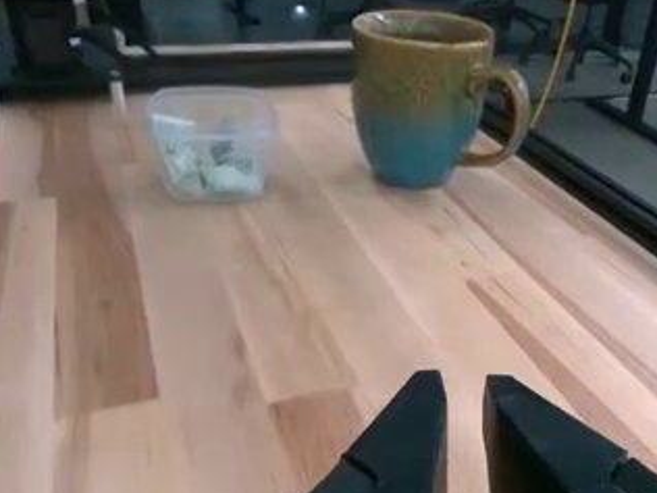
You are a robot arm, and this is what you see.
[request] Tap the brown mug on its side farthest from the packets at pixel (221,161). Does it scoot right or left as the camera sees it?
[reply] Left
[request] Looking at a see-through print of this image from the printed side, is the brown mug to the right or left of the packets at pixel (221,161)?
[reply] Right
